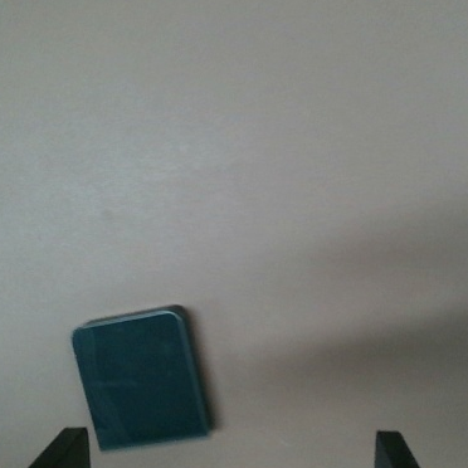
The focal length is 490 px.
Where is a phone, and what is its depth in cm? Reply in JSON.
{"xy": [142, 379], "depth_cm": 29.8}
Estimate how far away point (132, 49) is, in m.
0.288
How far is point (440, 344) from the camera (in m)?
0.292
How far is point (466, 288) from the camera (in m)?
0.286
